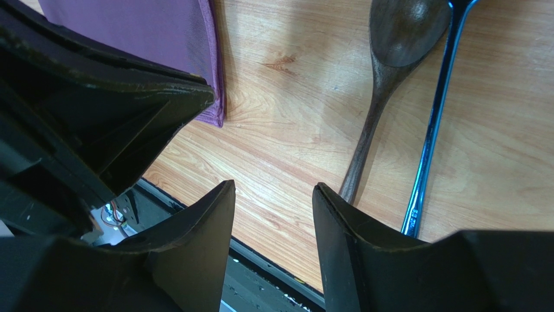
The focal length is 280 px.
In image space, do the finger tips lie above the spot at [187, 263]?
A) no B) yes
B
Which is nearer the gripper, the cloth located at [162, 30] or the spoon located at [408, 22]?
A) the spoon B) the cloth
A
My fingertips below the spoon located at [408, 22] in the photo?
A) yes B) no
A
